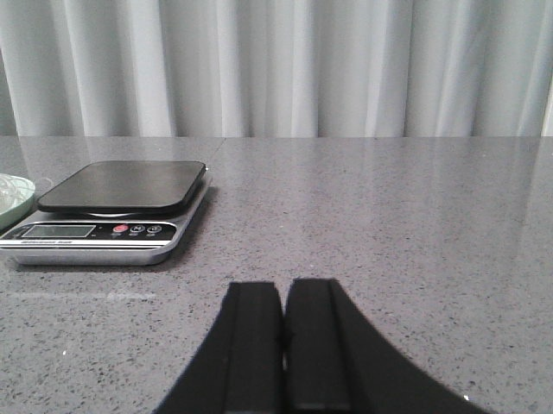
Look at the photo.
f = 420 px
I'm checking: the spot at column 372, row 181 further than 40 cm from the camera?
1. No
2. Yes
2
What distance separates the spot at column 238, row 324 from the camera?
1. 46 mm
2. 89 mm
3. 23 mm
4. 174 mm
2
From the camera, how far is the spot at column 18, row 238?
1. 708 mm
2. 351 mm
2
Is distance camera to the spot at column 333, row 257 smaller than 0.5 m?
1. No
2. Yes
2
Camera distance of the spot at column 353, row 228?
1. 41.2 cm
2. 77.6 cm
1
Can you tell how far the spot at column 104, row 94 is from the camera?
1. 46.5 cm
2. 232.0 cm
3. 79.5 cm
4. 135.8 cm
3
